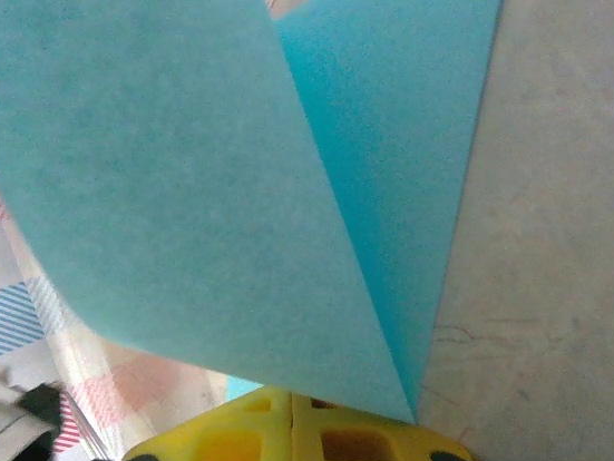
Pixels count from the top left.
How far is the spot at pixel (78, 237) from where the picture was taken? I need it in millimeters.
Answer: about 61 millimeters
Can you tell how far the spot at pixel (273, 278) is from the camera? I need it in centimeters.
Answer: about 6.3 centimeters
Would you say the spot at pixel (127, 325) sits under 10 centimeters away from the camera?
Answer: yes
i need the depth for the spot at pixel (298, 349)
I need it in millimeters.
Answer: about 67 millimeters
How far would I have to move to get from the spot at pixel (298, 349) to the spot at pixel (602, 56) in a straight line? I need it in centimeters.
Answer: about 5.1 centimeters
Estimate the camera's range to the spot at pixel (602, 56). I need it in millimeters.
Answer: about 39 millimeters
